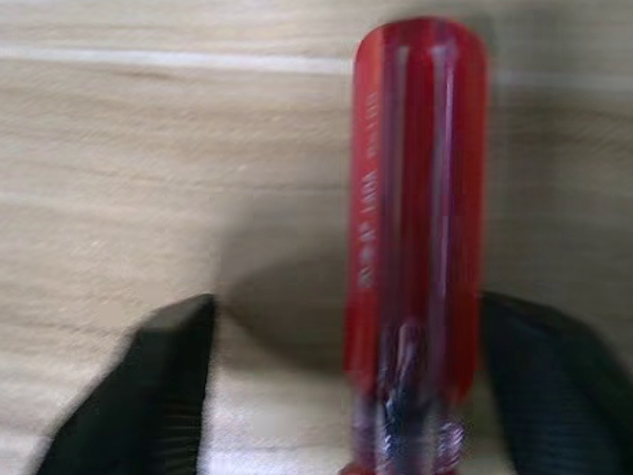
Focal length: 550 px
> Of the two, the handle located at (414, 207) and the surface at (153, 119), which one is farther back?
the surface at (153, 119)
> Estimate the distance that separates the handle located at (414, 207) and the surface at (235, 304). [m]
roughly 0.041 m
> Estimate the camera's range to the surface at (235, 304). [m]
roughly 0.107 m
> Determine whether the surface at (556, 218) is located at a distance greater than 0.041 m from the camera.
yes
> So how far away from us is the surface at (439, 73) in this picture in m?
roughly 0.089 m
